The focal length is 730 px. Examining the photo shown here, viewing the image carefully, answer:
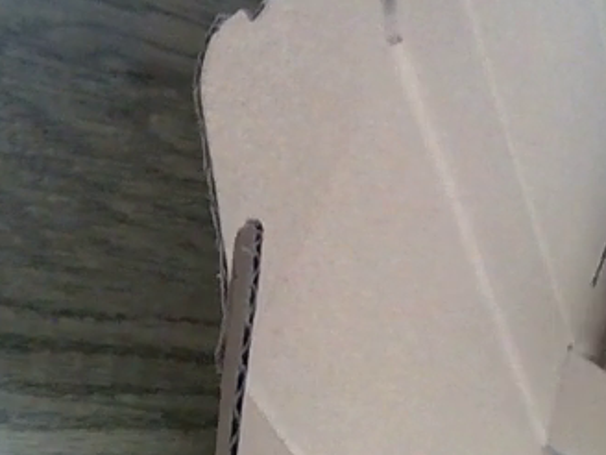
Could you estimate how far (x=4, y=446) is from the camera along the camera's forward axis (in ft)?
0.524

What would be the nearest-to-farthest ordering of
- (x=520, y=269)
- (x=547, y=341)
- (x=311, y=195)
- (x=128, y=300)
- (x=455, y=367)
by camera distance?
(x=311, y=195) → (x=128, y=300) → (x=455, y=367) → (x=520, y=269) → (x=547, y=341)

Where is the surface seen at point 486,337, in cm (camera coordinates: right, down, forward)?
(5.8, 3.6, 24.0)

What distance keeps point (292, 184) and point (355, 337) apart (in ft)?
0.152

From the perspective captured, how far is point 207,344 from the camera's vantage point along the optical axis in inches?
7.96

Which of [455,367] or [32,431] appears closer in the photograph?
[32,431]

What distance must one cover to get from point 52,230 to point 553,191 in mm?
185

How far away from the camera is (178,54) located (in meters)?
0.208

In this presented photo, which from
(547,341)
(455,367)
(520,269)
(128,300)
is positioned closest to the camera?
(128,300)

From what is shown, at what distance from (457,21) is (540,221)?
0.303ft

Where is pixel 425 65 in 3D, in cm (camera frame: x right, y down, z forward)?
(3.1, -4.1, 19.6)

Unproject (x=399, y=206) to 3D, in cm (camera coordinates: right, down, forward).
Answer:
(2.4, -0.5, 18.7)

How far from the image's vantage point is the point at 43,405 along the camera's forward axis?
0.167m

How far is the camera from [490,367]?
0.794ft

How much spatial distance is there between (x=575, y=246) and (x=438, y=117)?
125mm

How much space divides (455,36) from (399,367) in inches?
3.66

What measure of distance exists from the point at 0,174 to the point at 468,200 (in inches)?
5.25

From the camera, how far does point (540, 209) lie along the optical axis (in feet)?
0.894

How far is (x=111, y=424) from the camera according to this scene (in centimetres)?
17.9

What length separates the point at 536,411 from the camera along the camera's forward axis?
0.281 meters

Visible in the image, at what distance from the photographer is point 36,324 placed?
169 mm

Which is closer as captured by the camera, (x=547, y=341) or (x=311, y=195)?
(x=311, y=195)
